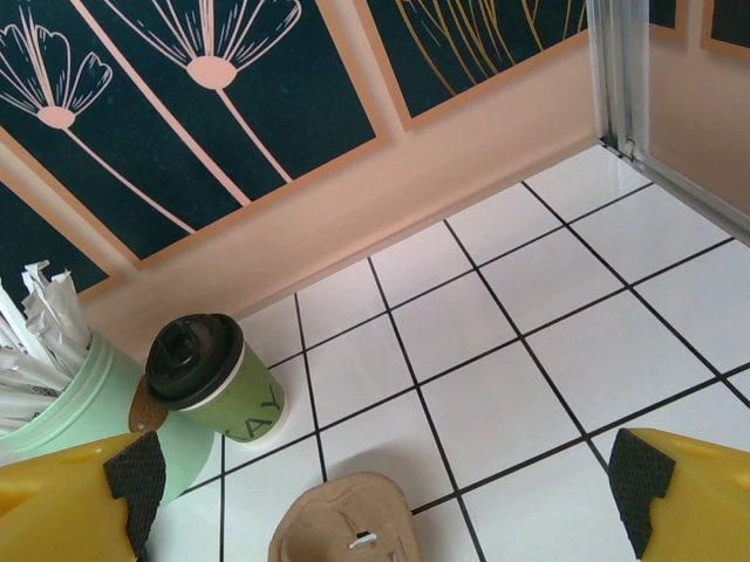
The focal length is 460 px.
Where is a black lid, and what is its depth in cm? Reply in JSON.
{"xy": [196, 350], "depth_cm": 36.6}
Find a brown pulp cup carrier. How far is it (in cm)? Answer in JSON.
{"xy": [353, 518], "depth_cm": 33.1}
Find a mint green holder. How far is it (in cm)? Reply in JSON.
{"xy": [91, 410], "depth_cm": 35.3}
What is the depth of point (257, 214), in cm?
53.4
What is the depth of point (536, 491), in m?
0.315
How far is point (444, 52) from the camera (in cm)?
47.1
